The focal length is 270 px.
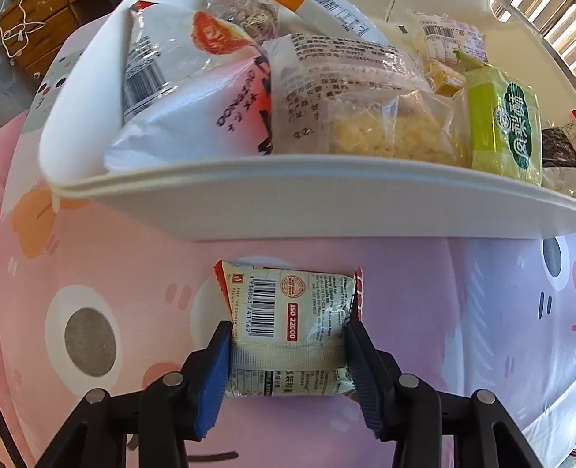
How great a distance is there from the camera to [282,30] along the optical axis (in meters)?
0.145

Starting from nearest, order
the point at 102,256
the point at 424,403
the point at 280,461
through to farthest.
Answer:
the point at 424,403
the point at 280,461
the point at 102,256

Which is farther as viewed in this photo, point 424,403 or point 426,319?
point 426,319

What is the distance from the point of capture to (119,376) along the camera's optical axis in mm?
101

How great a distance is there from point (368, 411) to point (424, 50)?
0.741ft

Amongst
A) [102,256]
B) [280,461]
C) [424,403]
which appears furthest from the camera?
[102,256]

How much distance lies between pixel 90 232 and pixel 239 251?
0.085 meters

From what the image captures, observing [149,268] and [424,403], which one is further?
[149,268]

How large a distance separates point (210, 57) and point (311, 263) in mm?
134

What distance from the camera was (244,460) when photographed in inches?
3.72

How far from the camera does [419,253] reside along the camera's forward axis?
0.130 metres

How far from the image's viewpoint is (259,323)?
0.101 metres

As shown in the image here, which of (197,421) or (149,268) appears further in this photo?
(149,268)

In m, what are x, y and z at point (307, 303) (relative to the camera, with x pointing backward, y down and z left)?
(-0.107, 0.028, -0.008)

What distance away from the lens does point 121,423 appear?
52 millimetres

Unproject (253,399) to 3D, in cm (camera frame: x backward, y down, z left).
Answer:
(-10.4, 7.3, 1.6)

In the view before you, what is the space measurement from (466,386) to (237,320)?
0.134 meters

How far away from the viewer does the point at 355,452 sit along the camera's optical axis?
0.326 feet

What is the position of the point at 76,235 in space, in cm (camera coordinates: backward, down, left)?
(-11.8, -0.3, 11.8)

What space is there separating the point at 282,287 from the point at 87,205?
119 mm

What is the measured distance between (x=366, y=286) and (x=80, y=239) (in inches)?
6.04

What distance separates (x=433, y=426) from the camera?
4.6 centimetres

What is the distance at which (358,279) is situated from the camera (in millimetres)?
118
